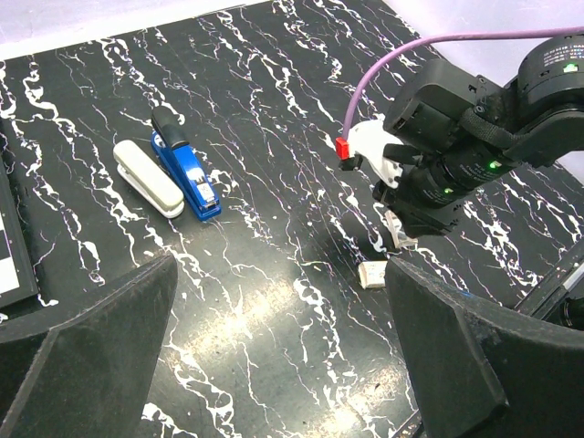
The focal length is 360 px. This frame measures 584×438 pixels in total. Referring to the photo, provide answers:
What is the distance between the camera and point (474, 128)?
0.285 metres

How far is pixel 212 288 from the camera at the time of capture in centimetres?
42.4

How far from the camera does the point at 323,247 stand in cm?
48.1

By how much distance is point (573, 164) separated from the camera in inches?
25.89

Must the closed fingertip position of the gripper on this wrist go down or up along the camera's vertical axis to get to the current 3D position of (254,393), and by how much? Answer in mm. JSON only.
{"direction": "down", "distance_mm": 166}

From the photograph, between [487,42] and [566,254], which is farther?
[487,42]

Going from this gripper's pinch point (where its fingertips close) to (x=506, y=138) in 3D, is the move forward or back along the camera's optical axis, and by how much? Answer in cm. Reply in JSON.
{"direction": "forward", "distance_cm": 12.5}

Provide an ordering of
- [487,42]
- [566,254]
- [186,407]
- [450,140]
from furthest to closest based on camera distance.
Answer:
[487,42], [566,254], [186,407], [450,140]

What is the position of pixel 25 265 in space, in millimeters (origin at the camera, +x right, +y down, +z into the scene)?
(-274, 45, 372)

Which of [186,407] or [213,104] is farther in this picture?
[213,104]

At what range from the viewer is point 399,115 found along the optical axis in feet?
1.002

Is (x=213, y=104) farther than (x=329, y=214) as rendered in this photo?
Yes

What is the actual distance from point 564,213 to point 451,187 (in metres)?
0.409

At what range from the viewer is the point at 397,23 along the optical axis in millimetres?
773

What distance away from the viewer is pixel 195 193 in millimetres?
437

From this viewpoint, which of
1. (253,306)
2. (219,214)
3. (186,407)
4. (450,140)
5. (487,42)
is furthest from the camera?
(487,42)

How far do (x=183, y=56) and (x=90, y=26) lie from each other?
0.149m

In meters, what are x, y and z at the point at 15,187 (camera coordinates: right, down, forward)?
(-0.330, -0.042, 0.431)

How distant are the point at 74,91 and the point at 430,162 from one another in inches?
19.54

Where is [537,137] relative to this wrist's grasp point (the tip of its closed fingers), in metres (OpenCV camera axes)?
(0.184, -0.079, 0.106)

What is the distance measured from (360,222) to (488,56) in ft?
1.608

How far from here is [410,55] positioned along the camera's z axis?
2.386 feet

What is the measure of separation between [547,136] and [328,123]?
1.220ft

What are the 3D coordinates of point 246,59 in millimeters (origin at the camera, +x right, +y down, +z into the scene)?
(-67, -282, 620)

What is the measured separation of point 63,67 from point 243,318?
0.462 meters

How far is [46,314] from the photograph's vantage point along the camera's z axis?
8.5 cm

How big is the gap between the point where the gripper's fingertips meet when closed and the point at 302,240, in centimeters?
33.0
